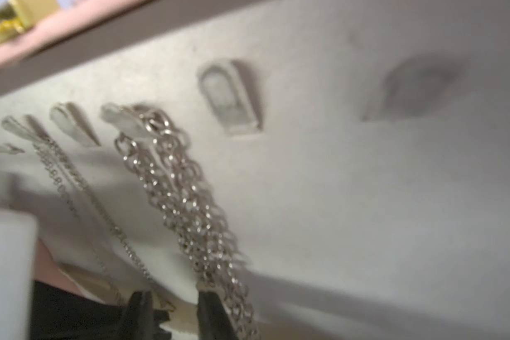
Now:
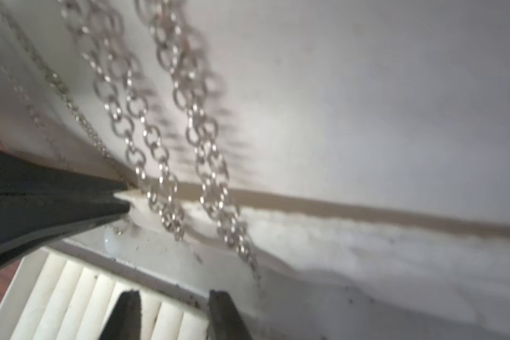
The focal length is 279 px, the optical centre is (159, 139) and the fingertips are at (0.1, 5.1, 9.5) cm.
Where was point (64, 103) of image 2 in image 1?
[122, 244]
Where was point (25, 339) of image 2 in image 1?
out of view
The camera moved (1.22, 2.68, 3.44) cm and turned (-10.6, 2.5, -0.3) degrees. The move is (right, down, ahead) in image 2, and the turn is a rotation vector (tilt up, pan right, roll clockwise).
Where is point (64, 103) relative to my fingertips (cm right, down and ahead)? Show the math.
Match in image 1: (122, 244)
Lens distortion: small, but non-square pixels can throw off triangulation
Estimated depth ≈ 10.7 cm
Right of the camera = (x - centre x) * depth / focal length = (64 - 159) * 10.7 / 279 = -3.6 cm
Down from the camera = (y - centre y) * depth / focal length = (103 - 139) * 10.7 / 279 = -1.4 cm
Offset = (right, down, depth) - fingertips = (-3.6, -1.4, 10.7) - (0.1, 5.1, 9.5) = (-3.7, -6.5, 1.2) cm
If I closed now, would that point be between the fingertips? no
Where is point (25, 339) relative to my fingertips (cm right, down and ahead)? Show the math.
Match in image 1: out of view, so can't triangulate
Estimated depth ≈ 15.8 cm
Right of the camera ≈ -7.7 cm
Down from the camera ≈ 10.6 cm
Offset = (right, down, depth) - fingertips = (-7.7, 10.6, 15.8) - (0.1, 5.1, 9.5) = (-7.8, 5.5, 6.3) cm
If I closed now, would that point be between the fingertips? no
